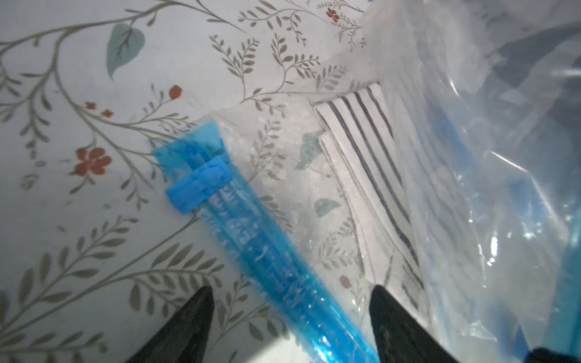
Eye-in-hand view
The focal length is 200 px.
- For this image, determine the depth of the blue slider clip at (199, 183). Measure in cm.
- 10.1 centimeters
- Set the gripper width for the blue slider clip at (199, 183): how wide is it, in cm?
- 1.4 centimeters
